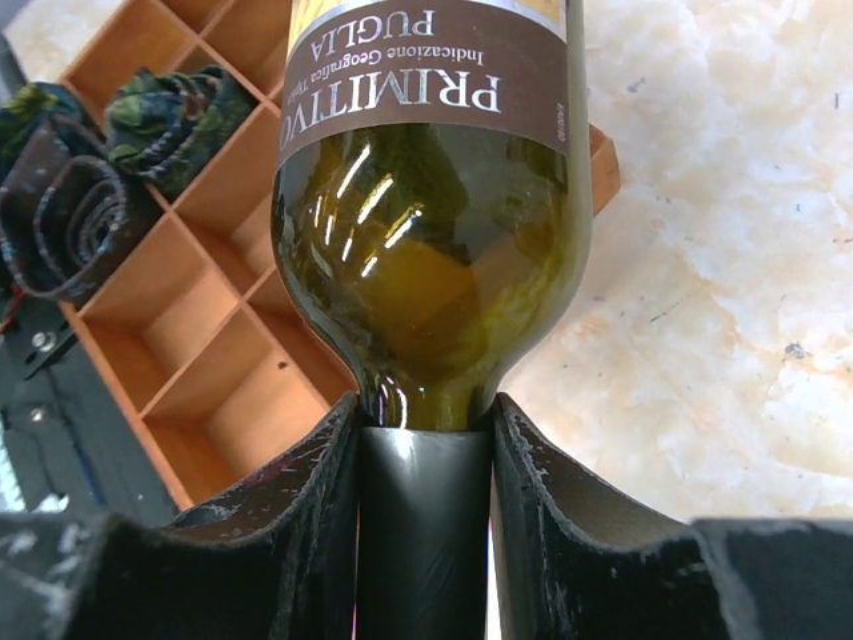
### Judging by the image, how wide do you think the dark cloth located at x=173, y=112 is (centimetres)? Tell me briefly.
About 8.6 centimeters across.

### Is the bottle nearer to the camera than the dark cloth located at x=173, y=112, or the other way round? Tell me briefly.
Pretty sure it's the bottle.

